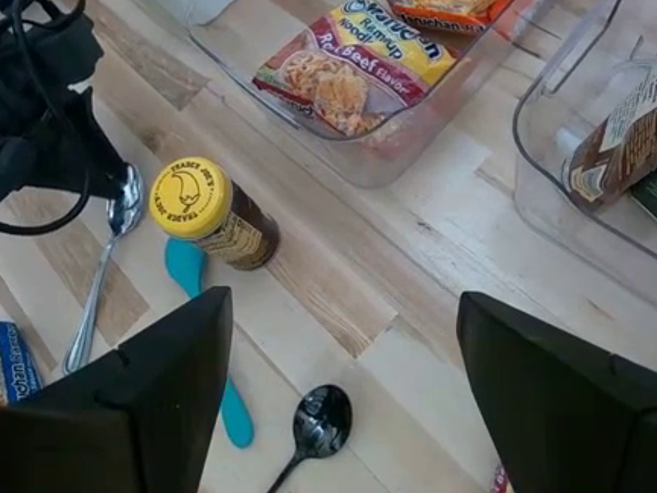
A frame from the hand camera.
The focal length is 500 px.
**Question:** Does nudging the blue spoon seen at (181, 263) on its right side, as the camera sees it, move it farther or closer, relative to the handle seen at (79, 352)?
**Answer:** closer

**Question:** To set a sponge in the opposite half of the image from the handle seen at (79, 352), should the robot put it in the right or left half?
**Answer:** right

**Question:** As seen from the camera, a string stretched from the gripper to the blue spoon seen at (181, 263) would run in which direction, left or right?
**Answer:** left

